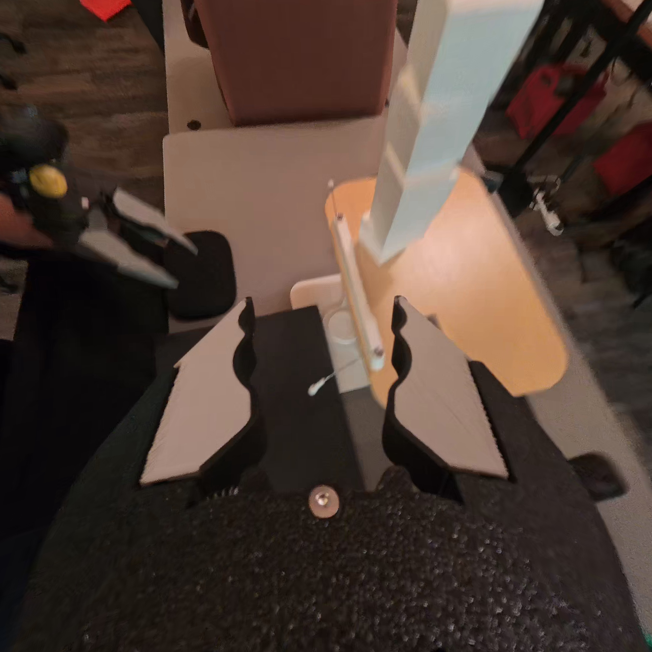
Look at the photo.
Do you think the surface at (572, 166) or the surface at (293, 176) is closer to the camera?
surface at (293, 176)
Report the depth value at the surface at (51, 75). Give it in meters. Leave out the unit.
1.9
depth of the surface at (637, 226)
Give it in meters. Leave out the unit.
1.5
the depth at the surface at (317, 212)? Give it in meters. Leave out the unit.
0.6
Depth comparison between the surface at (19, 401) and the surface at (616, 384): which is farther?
surface at (616, 384)
